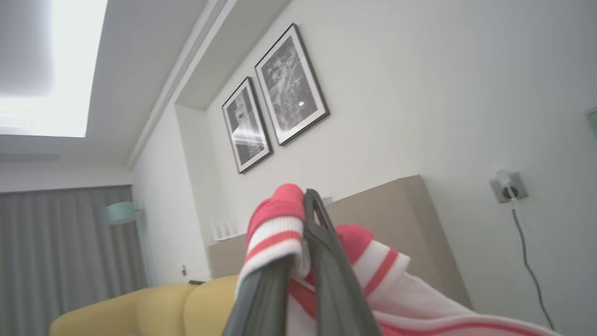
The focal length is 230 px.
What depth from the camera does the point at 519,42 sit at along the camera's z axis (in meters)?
0.734

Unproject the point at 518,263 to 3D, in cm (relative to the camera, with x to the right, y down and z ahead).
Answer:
(76.2, 29.7, 75.6)

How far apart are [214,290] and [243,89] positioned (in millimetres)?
1350

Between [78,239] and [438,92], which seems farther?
[78,239]

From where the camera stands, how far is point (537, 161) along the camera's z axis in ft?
2.357

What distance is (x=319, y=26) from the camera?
1293 mm

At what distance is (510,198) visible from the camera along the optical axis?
0.768 m

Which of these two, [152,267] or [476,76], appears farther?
[152,267]

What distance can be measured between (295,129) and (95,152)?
8.890 feet

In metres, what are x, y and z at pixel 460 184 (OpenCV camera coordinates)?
(0.618, 0.024, 0.861)

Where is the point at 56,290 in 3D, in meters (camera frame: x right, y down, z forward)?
(-2.632, 1.227, 2.317)

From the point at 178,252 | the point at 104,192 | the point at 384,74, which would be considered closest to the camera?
the point at 384,74

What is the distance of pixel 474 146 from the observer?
831 millimetres

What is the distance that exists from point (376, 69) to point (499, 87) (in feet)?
1.617

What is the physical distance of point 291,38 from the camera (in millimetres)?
1365

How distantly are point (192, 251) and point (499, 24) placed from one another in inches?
84.48

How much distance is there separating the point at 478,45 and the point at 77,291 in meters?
3.974

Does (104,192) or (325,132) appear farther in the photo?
(104,192)

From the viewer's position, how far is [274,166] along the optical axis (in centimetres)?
153.0

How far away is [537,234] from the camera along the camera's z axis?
28.51 inches

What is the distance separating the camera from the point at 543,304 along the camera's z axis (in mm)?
722

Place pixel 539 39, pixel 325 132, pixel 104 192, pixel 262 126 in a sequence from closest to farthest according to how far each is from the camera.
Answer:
pixel 539 39 → pixel 325 132 → pixel 262 126 → pixel 104 192

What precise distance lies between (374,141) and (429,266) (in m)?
0.588
